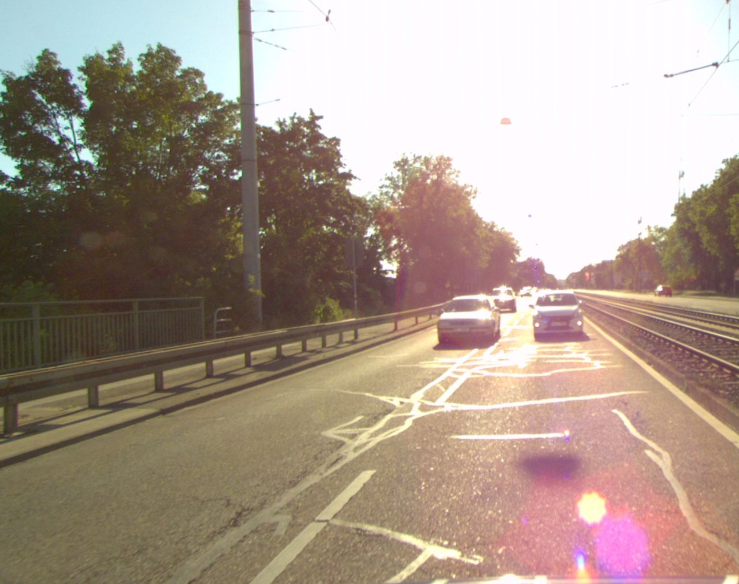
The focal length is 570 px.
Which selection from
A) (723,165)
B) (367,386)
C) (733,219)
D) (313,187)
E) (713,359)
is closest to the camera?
(367,386)

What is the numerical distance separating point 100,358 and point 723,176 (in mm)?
68243

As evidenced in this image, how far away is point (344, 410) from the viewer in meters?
8.80

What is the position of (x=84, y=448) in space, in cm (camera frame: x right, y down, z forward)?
(-293, 173, 748)

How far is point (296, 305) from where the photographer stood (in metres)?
23.8

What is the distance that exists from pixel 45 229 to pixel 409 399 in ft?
47.8

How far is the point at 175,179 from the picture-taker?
2480 centimetres

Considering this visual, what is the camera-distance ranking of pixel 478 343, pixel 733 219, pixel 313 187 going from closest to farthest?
pixel 478 343, pixel 313 187, pixel 733 219

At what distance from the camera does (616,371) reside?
11.6 m

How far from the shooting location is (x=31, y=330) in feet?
49.7

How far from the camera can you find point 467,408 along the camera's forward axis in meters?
8.07

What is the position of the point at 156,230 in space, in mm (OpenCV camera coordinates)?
(-6105, -1913, 20529)

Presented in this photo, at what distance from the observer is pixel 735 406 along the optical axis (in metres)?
7.01

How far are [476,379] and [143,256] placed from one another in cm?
1411

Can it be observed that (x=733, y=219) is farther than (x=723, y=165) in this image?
No

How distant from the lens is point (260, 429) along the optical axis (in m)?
8.02

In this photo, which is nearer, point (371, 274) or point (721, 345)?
point (721, 345)

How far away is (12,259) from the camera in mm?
18863

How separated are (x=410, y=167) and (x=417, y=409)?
59057 mm

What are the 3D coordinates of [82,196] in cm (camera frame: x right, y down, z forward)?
(-863, -306, 2197)

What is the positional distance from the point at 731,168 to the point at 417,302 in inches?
1775

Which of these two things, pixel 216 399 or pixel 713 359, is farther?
pixel 713 359

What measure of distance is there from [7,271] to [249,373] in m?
9.64
